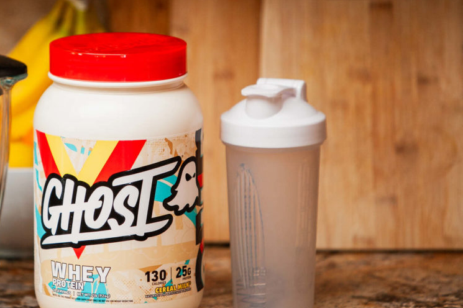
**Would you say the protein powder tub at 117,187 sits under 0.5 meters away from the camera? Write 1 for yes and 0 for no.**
0

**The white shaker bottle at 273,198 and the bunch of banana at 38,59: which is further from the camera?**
It's the bunch of banana.

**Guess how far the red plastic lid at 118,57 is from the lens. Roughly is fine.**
Somewhere near 1.0 meters.

